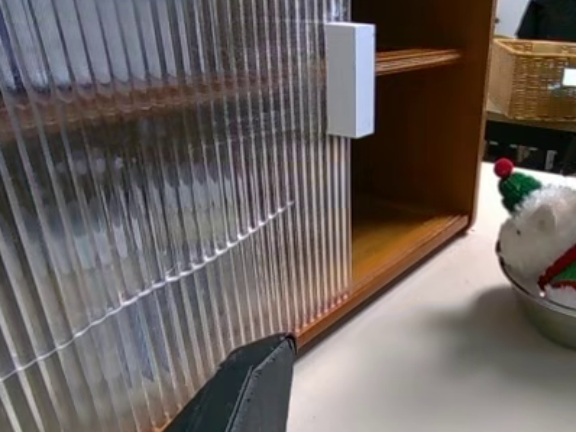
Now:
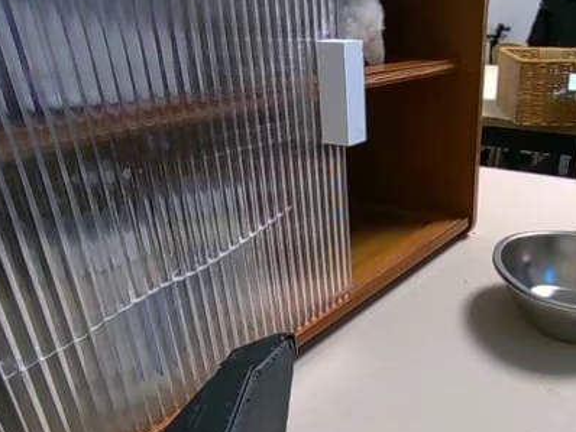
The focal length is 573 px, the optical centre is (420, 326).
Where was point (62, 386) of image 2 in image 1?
[42, 398]
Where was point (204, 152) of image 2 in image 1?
[203, 140]
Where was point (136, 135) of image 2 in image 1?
[130, 119]
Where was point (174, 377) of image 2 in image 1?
[165, 383]
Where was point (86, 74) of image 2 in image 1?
[75, 49]
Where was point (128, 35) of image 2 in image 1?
[122, 6]
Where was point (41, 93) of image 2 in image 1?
[23, 69]
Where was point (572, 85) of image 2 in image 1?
[567, 80]
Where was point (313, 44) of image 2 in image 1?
[321, 26]
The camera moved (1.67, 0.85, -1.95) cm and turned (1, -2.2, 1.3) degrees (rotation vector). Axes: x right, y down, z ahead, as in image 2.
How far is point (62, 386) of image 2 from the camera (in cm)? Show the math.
Match in image 1: (42, 398)
Lens distortion: too large to triangulate
Estimated depth ~ 24.5 cm
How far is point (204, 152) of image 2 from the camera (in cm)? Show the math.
Match in image 1: (203, 140)
Lens distortion: small
Corrected for the turn = (203, 140) rotated by (-1, 2.2, -1.3) degrees = (225, 158)
Parallax in x = 225 - 204 = 21 px
Pixels from centre = 225 - 420 = -195 px
Depth = (focal length * move right - pixels from centre * move ahead) / parallax = (573 * 1.67 - (-195) * (-1.95)) / 21 = (956.91 - 380.25) / 21 = 576.66 / 21 = 27.5 cm
